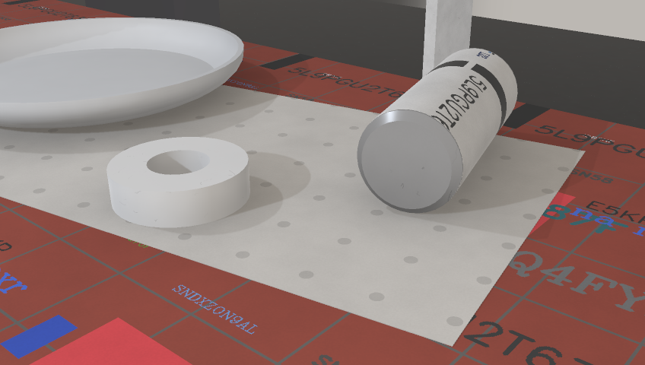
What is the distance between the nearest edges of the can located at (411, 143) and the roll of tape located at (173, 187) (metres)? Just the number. 0.056
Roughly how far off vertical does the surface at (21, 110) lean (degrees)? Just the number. 12
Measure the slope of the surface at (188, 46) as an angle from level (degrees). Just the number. 34
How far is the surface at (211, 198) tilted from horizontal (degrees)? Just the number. 90
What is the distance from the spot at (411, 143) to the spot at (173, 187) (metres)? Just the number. 0.114
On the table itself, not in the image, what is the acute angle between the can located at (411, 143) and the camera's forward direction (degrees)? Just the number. 25
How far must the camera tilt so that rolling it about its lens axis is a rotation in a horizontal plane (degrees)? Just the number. 65
